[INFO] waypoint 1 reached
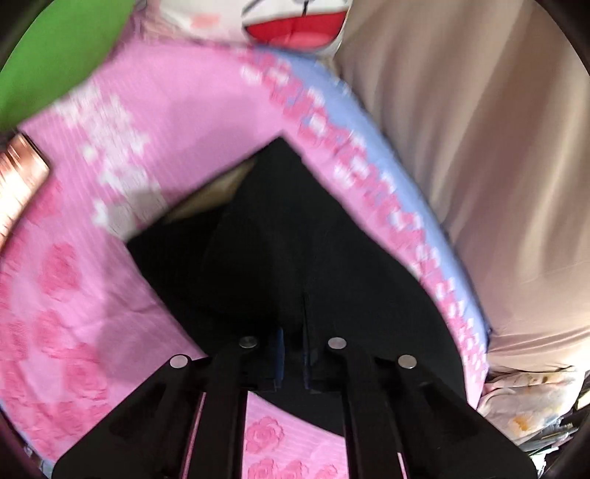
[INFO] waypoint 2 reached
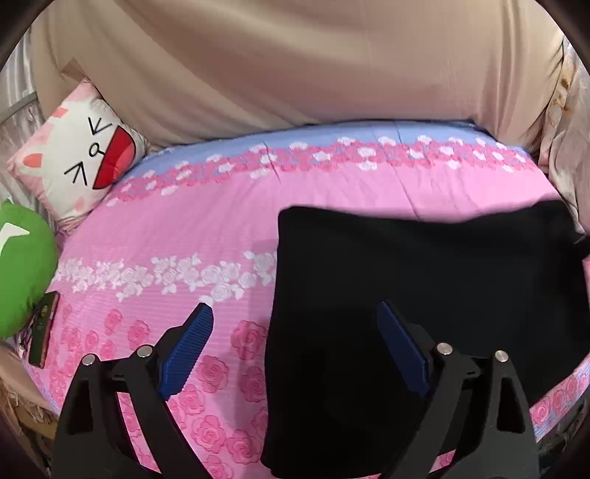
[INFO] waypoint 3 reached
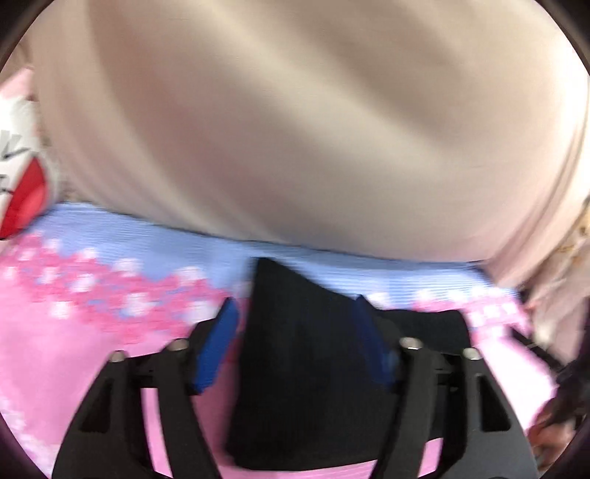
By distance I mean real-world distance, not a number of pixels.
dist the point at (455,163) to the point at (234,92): 25 cm
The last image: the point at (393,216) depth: 27 cm
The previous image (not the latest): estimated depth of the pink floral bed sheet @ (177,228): 32 cm
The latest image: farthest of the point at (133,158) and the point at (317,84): the point at (133,158)
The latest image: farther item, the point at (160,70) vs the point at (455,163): the point at (455,163)
